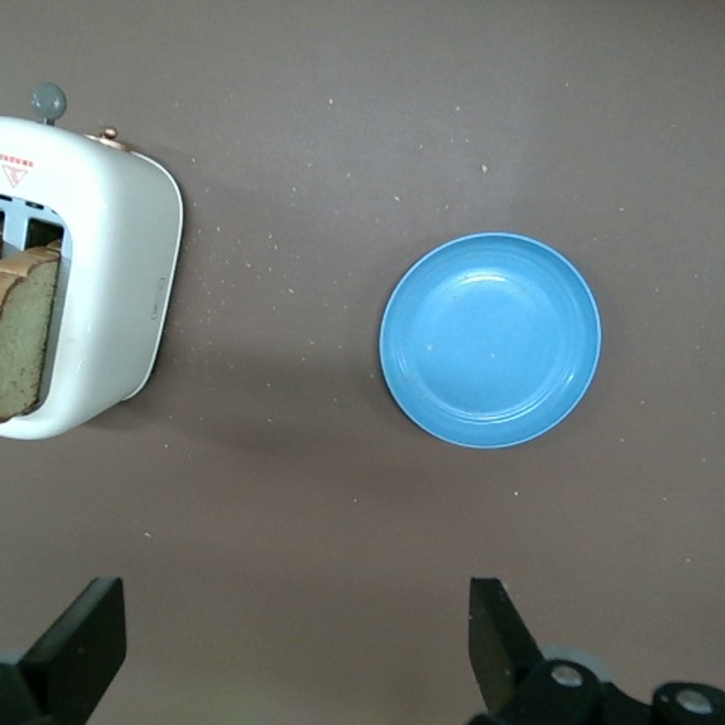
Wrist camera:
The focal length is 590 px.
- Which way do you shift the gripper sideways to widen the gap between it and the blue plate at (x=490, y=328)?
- left
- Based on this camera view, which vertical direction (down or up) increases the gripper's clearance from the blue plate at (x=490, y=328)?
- down
